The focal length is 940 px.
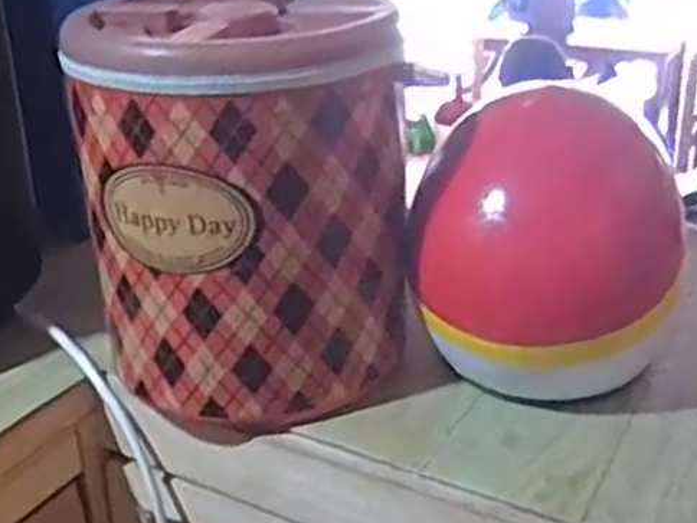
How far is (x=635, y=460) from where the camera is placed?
73.1 centimetres

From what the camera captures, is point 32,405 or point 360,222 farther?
point 32,405

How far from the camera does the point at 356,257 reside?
74.5 centimetres

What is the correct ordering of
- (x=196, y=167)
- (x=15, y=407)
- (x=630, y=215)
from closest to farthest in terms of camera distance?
(x=196, y=167) → (x=630, y=215) → (x=15, y=407)

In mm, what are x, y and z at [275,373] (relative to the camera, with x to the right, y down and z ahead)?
(-58, 89, 757)

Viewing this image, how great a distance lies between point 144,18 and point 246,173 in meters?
0.193

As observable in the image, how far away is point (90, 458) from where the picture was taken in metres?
0.902

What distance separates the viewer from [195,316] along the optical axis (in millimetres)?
734

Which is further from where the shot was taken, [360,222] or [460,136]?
[460,136]

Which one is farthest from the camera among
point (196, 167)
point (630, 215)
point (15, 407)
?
point (15, 407)

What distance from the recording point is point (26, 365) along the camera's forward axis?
0.875 meters

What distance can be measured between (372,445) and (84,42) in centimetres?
39.0

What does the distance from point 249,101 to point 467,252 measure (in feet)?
0.725

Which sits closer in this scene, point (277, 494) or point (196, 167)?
point (196, 167)

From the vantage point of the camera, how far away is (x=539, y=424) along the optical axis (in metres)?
0.783

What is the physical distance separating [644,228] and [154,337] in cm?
40.4

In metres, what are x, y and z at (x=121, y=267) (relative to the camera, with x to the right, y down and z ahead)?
(-0.180, 0.004, 0.751)

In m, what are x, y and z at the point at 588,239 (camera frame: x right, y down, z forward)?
(0.191, -0.017, 0.747)

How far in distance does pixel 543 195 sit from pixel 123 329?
36.1cm

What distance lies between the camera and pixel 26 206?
0.913 m

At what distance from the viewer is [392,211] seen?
30.21 inches

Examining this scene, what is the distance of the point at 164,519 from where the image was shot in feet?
2.880

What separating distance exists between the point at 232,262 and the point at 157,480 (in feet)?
0.873
